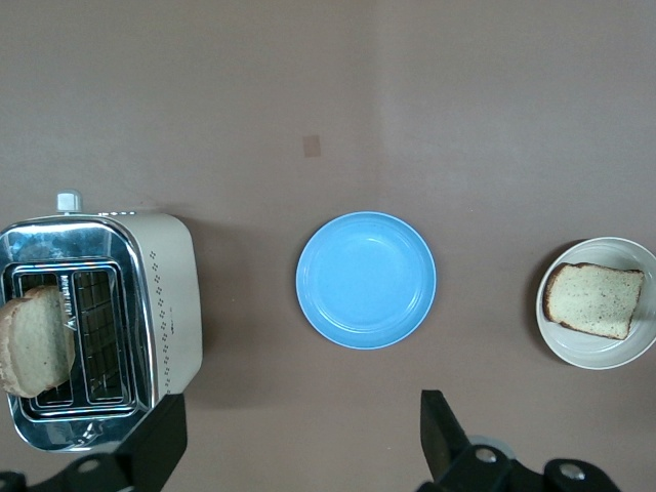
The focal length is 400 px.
(1) What's the left-right separation from the fingertips to the toaster seen at (121,267)? [m] Tell me briefly.
Solution: Roughly 0.200 m left for the toaster seen at (121,267).
(2) left/right distance from the fingertips to the plate seen at (365,272)
[m] Tell me briefly.
Solution: Best guess: 0.059 m right.
(3) find the forward offset of the plate seen at (365,272) from the fingertips along the approach axis
[m] Tell me briefly.
Solution: 0.415 m in the pointing direction.
(4) How far is it, along the gripper's heading, from the fingertips to the toaster seen at (121,267)? [m] Tell me briefly.
Solution: The toaster seen at (121,267): 0.233 m.
(5) Self-check: in my camera frame, up or down to aim at the toaster seen at (121,267)? Tell me briefly.
Solution: Up in the wrist-cam view.
